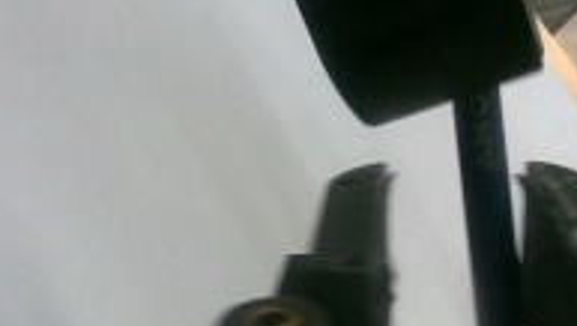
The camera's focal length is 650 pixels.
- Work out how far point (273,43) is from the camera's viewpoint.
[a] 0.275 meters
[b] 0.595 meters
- [a]
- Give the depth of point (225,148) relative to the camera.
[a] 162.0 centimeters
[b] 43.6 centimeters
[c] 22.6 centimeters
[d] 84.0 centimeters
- [c]
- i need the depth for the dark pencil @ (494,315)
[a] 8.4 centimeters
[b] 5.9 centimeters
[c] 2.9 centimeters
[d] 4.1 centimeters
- [a]
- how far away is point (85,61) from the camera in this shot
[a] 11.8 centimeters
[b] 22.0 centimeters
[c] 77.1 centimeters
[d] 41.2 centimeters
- [b]
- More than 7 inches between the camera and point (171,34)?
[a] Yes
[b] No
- [a]
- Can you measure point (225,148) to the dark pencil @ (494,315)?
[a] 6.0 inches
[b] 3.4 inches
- [a]
